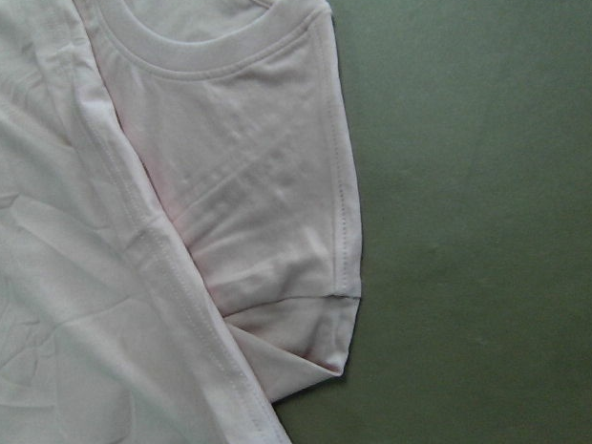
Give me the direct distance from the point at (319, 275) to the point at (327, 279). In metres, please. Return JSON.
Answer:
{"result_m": 0.004}
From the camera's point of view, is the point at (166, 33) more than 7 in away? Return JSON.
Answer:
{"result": true}
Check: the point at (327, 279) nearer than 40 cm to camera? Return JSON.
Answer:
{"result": true}
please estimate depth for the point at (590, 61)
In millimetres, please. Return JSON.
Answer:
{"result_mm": 162}
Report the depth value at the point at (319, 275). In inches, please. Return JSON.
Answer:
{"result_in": 7.4}
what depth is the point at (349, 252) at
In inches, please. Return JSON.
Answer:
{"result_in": 7.3}
